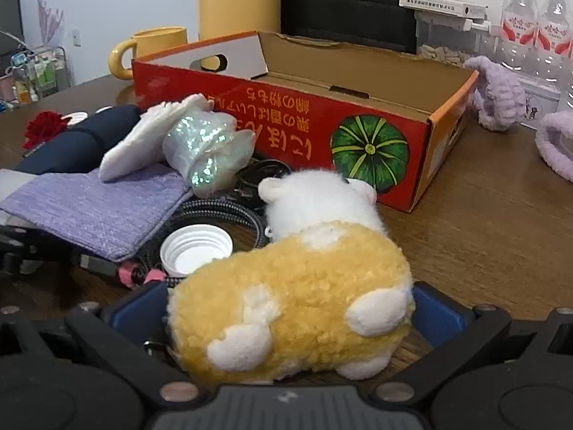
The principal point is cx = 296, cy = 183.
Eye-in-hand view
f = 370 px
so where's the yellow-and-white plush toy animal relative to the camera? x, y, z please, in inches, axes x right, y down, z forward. (0.5, 1.4, 4.8)
